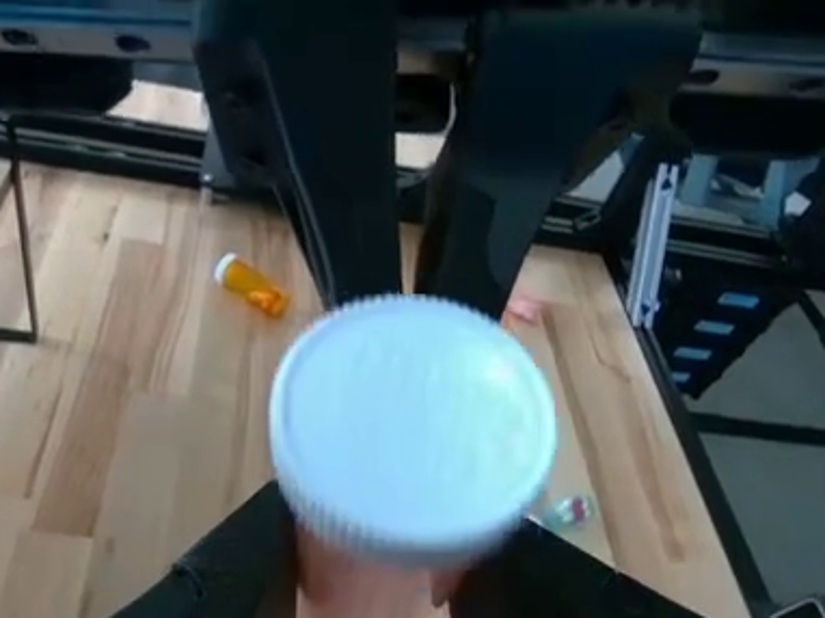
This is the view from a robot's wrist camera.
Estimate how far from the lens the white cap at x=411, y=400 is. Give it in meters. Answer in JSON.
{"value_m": 0.072}
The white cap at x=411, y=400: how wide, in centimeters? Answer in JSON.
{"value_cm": 2.9}
